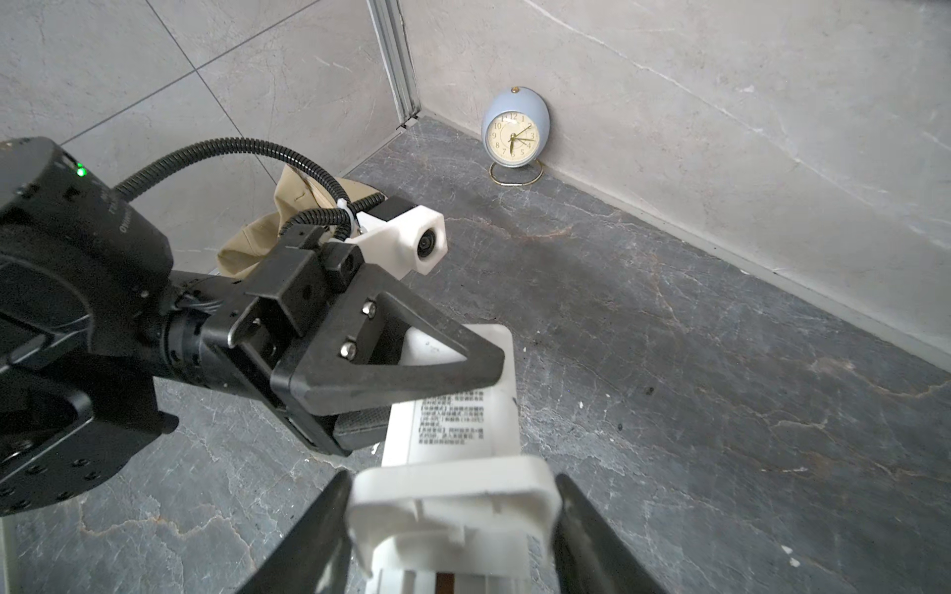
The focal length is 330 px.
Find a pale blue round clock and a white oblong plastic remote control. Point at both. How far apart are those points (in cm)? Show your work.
Pale blue round clock: pixel (514, 133), depth: about 43.2 cm
White oblong plastic remote control: pixel (452, 427), depth: about 13.1 cm
Difference across the image: about 26.0 cm
Depth difference = 43.2 - 13.1 = 30.1 cm
Straight-line distance = sqrt(difference across the image^2 + depth difference^2) = sqrt(26.0^2 + 30.1^2) = 39.8 cm
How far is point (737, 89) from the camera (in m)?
0.294
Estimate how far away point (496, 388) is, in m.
0.140
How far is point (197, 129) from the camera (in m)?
0.446
